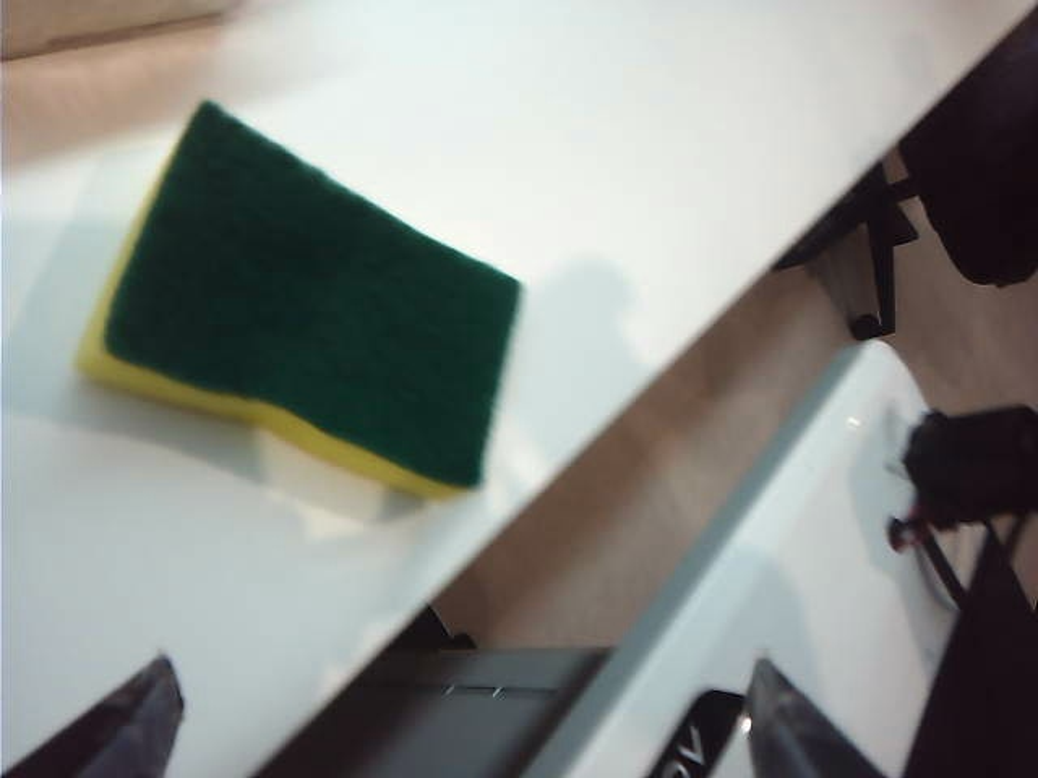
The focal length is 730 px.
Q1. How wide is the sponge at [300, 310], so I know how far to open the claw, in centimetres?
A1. Approximately 6.9 cm.

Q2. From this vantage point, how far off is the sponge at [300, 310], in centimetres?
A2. 18.5 cm.

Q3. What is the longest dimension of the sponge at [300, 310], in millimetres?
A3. Approximately 101 mm.

